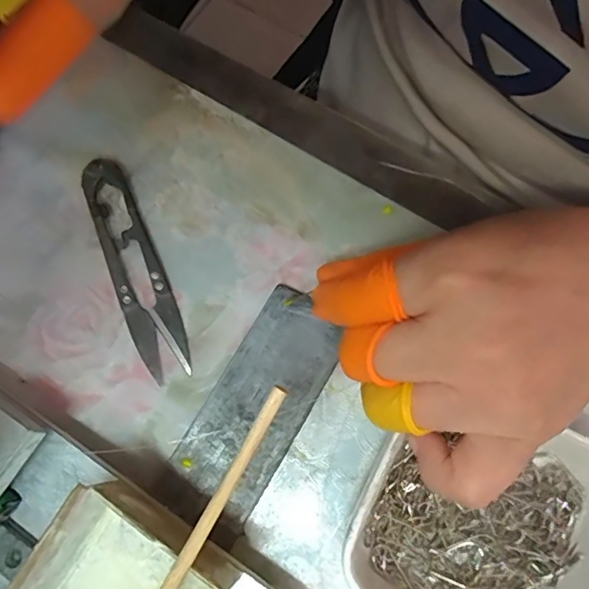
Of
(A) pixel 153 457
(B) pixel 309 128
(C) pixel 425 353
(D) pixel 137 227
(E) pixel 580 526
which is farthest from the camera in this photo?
(B) pixel 309 128

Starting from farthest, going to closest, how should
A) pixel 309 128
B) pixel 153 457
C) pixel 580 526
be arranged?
pixel 309 128
pixel 153 457
pixel 580 526

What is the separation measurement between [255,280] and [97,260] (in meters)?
0.071

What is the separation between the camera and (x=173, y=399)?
0.211 m

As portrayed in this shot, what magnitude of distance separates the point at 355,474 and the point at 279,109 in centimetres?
17.1

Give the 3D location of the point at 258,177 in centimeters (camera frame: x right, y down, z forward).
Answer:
(-1.7, -5.4, 23.8)

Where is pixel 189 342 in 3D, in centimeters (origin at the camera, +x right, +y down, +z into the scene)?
(-4.4, 2.0, 21.7)

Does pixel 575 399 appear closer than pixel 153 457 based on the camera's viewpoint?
Yes

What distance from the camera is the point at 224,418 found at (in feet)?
0.672

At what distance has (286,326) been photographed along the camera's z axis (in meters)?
0.213

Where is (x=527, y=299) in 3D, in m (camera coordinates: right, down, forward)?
(0.068, 0.001, 0.150)

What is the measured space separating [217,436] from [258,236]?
8.7 centimetres

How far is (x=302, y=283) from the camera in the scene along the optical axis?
0.221 m

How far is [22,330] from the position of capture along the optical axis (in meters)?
0.219

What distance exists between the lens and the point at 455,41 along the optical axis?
21.9 centimetres

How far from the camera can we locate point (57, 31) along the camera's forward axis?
161mm

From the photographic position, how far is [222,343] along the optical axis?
0.710 feet

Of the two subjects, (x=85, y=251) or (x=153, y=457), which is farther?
(x=85, y=251)

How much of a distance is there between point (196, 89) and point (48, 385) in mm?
153

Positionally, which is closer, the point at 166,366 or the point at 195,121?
the point at 166,366

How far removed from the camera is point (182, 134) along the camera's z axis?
242mm

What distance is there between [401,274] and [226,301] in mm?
91
